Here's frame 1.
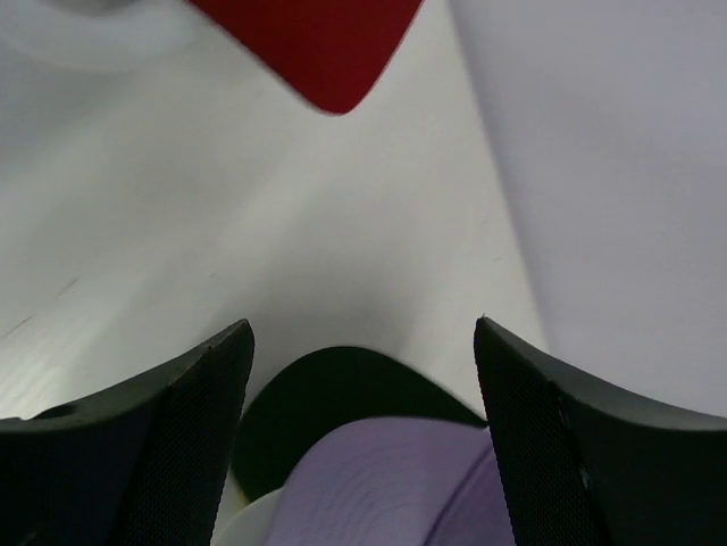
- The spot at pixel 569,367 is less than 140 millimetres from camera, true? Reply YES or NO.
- YES
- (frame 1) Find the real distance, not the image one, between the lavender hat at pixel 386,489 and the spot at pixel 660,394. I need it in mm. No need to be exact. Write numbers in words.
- seven hundred twenty-six millimetres
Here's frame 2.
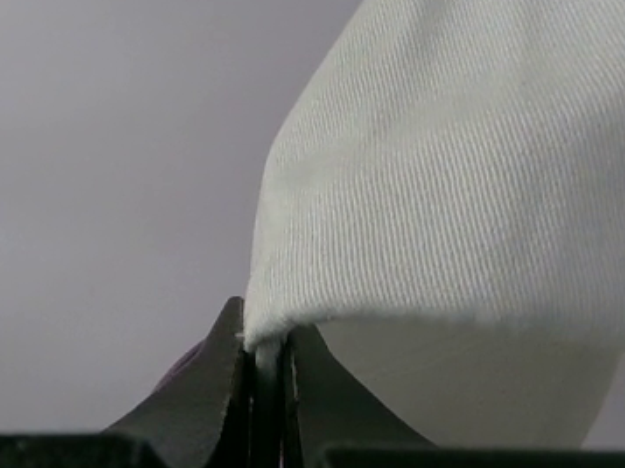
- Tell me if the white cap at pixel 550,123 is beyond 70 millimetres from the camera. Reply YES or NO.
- YES
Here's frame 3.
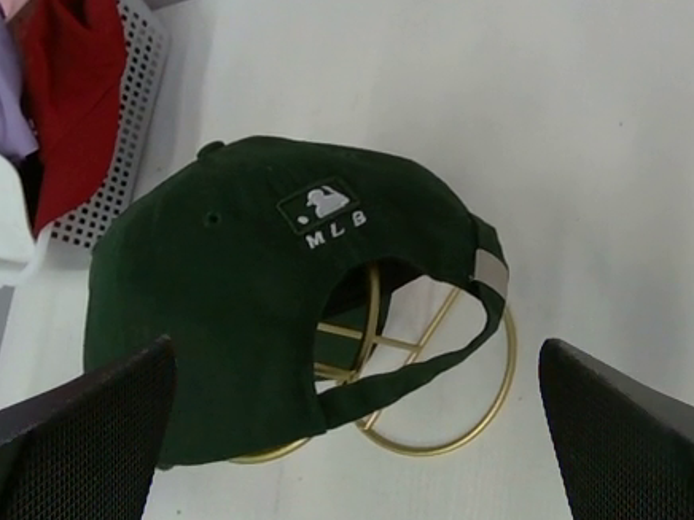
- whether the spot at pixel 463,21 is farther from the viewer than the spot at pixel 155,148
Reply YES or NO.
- NO
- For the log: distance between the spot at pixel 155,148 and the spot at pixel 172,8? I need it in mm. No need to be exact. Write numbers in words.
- one hundred seventy-three millimetres
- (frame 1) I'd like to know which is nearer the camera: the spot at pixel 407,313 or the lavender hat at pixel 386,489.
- the lavender hat at pixel 386,489
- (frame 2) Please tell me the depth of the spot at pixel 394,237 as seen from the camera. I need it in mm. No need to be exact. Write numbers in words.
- one hundred eight millimetres
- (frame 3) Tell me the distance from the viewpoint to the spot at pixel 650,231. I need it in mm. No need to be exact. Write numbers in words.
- three hundred seventy millimetres
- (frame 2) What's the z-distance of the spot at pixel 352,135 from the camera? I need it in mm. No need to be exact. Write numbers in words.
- one hundred twenty-three millimetres
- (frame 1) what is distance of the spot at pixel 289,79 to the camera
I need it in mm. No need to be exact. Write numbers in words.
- one hundred fifty-six millimetres
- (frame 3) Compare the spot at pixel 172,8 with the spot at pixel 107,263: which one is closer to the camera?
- the spot at pixel 107,263
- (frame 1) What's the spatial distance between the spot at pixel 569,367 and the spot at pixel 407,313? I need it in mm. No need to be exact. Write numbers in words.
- three hundred thirty-six millimetres
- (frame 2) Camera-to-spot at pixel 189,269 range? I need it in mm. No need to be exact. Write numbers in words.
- seven hundred forty-eight millimetres
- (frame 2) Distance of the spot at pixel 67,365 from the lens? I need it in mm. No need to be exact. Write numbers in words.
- seven hundred fifty-four millimetres
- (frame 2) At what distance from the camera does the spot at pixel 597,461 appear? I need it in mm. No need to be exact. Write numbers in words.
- thirty-five millimetres
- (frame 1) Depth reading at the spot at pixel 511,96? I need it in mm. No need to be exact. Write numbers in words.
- four hundred forty-eight millimetres
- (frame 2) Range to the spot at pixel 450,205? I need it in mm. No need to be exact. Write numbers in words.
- one hundred eight millimetres
